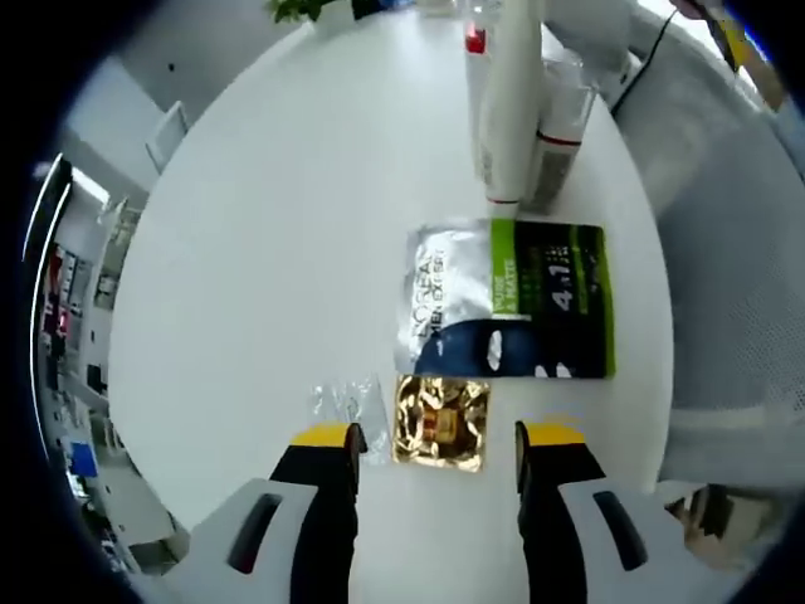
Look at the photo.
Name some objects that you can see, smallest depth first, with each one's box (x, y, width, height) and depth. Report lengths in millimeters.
1. gold foil packet: [392, 375, 99, 97], 172 mm
2. clear plastic wrapper: [309, 374, 81, 90], 184 mm

